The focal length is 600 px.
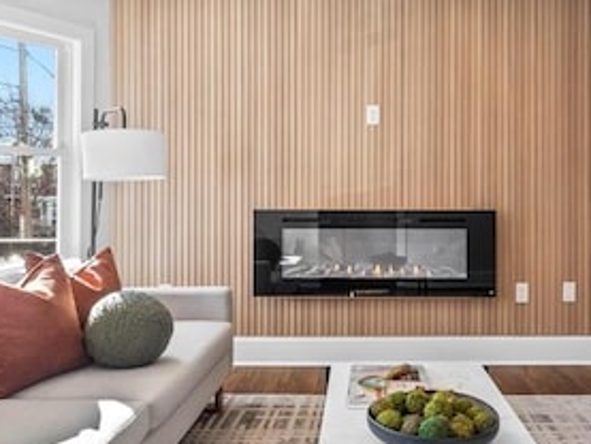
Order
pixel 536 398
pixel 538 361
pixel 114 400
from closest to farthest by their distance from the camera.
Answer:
pixel 114 400 → pixel 536 398 → pixel 538 361

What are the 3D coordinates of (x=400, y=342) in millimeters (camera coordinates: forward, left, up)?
(3754, -681, -758)

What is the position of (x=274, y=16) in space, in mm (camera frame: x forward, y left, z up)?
(3780, 117, 1317)

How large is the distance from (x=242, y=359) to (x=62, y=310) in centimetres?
170

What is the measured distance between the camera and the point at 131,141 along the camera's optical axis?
10.2ft

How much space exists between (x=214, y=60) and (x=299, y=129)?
699mm

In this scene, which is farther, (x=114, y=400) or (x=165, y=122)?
(x=165, y=122)

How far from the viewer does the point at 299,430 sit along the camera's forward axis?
108 inches

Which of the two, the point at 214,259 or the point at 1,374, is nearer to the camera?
the point at 1,374

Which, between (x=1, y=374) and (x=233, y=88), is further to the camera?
(x=233, y=88)

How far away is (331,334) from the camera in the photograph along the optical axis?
384 centimetres

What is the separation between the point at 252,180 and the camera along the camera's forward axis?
152 inches

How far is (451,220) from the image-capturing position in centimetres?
369

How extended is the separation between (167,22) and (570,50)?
2572 millimetres

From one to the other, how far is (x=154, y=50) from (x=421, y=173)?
1.88m

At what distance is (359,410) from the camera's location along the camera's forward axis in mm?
2001

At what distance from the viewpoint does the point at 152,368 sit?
7.70 ft

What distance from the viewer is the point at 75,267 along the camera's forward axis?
2833 mm

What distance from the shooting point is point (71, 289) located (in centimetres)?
248

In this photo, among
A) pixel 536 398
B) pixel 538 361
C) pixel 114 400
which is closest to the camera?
pixel 114 400

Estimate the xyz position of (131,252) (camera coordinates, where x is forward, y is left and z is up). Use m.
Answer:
(3.96, 1.02, -0.19)

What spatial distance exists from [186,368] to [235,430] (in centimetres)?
58

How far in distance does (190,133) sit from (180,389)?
6.72 ft
